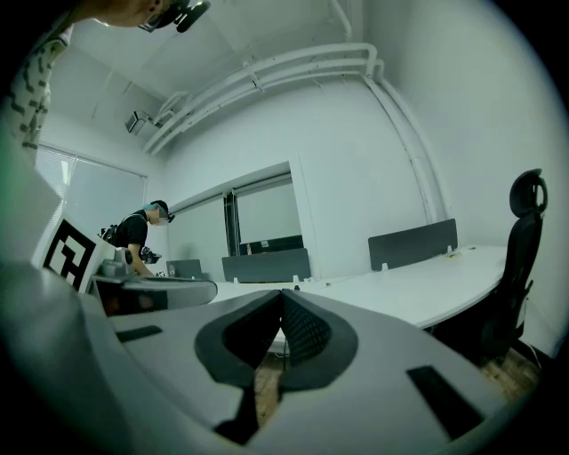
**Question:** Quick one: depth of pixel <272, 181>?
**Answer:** The depth is 4 feet.

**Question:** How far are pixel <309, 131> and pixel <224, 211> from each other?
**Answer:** 4 feet

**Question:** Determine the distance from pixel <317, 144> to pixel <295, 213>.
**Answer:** About 2 feet.

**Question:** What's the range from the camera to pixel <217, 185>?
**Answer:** 4 feet.

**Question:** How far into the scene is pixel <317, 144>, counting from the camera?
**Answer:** Roughly 4 feet from the viewpoint.

